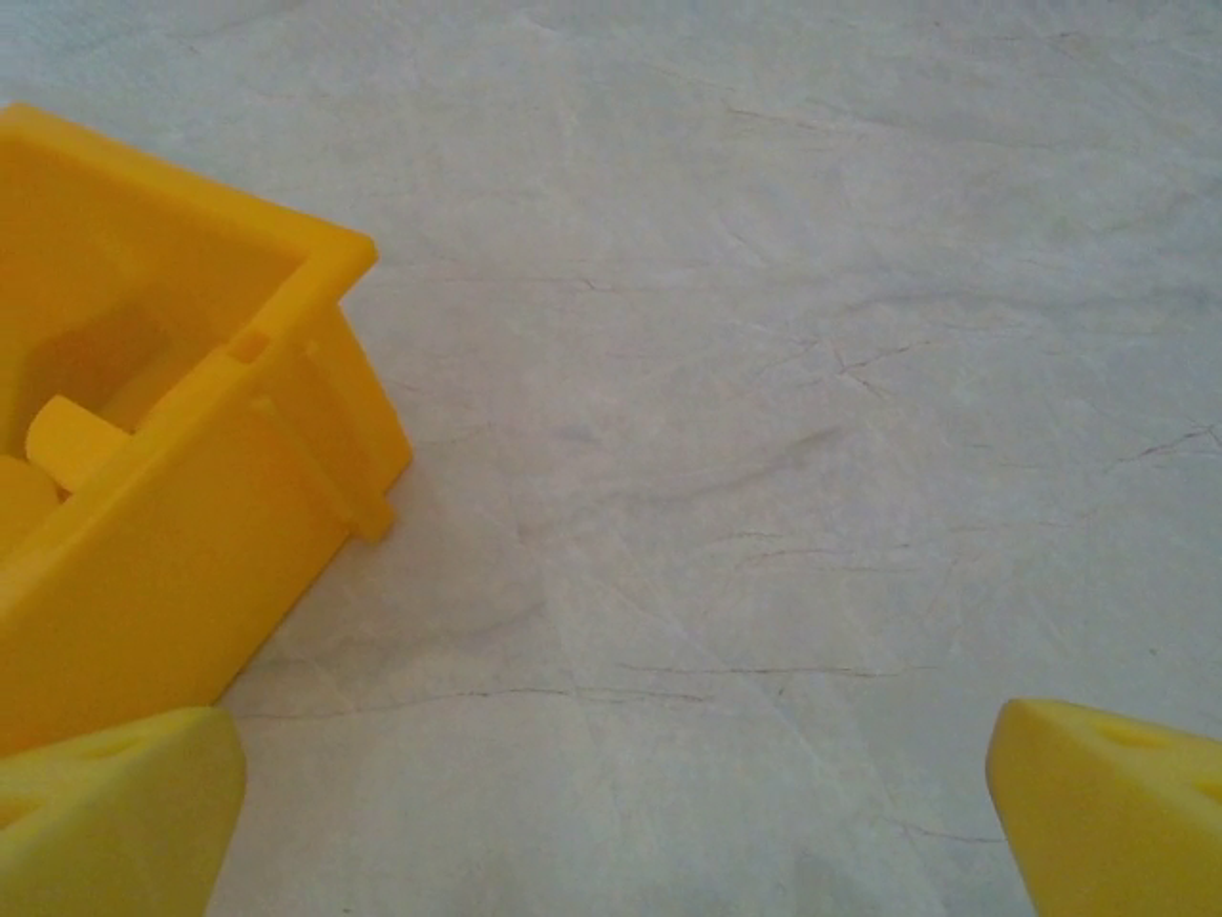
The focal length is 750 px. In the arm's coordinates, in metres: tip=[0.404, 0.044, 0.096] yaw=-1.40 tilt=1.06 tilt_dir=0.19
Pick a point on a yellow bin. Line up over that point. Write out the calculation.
Yellow bin: pixel (201, 438)
Going straight down, the gripper lands at: (630, 842)
Offset right in the picture ≈ -0.074 m
Offset up in the picture ≈ 0.055 m
Picture right, in the arm's axes = (cos(yaw), sin(yaw)) = (cos(-1.40), sin(-1.40)) = (0.170, -0.985)
Picture up, in the arm's axes = (-sin(yaw), cos(yaw)) = (0.985, 0.170)
Move = offset right × picture right + offset up × picture up = -0.074 × (0.170, -0.985) + 0.055 × (0.985, 0.170) = (0.042, 0.082) m
New position = tip + move = (0.404, 0.044) + (0.042, 0.082) = (0.446, 0.126) m
Length of the move = √(0.042² + 0.082²) = 0.092 m
Lined up before the move (within 0.02 m)? 0.092 ≥ 0.02, so no
